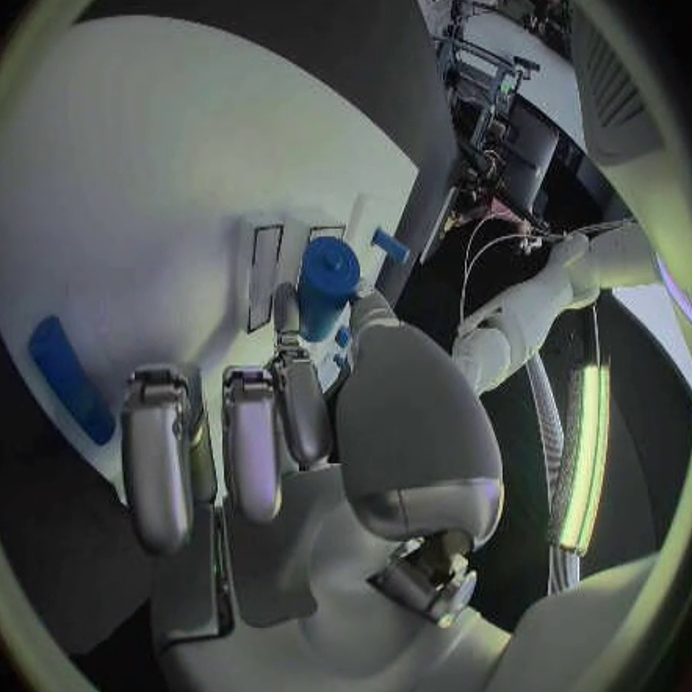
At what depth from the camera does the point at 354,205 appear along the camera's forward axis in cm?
17.1

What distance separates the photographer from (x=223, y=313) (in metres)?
0.11

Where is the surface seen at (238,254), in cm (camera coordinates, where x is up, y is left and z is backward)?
(3.9, 5.7, -9.9)

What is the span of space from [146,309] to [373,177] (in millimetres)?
192

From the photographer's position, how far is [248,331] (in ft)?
0.40

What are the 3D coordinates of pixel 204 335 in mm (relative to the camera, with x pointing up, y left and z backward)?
(5, 80, -103)

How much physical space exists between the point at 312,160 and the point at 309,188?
1.5 cm

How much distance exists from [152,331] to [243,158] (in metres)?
0.08

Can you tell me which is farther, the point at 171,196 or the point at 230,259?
the point at 230,259

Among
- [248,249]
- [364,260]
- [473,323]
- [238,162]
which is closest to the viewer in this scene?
[238,162]

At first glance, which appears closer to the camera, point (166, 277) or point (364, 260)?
point (166, 277)

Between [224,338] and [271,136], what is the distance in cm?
9.7

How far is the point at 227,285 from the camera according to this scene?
0.10 m

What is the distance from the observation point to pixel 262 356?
0.550 ft

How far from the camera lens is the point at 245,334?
13.5 centimetres

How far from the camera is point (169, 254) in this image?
6.5cm

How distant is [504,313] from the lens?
312 millimetres
